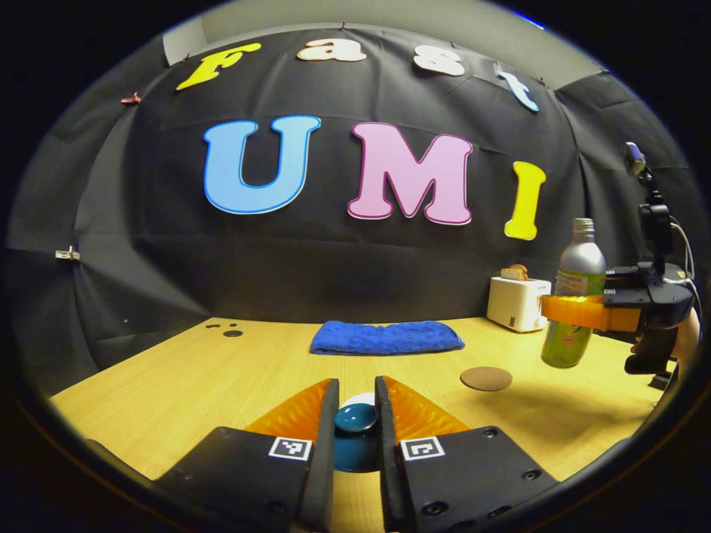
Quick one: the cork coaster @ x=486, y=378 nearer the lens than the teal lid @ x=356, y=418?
no

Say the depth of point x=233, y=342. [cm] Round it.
51 centimeters

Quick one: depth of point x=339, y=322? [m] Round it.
0.66 meters

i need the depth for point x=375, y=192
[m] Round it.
0.60 meters

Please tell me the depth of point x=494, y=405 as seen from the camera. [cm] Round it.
24 centimeters

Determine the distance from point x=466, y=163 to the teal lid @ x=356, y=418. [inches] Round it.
30 inches

